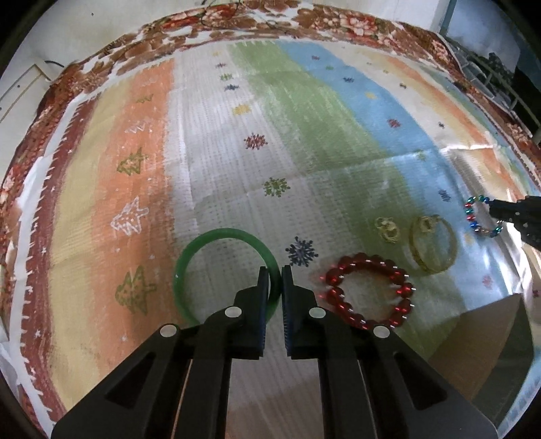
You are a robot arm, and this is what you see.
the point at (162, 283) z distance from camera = 13.3 cm.
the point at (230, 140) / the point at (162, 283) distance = 14.7 cm.
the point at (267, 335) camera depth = 12.2 cm.
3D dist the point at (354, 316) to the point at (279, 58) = 41.7 cm.
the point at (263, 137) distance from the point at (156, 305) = 18.0 cm.
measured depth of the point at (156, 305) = 12.5 cm.
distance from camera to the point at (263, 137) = 19.8 cm.
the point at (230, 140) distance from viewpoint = 19.4 cm.
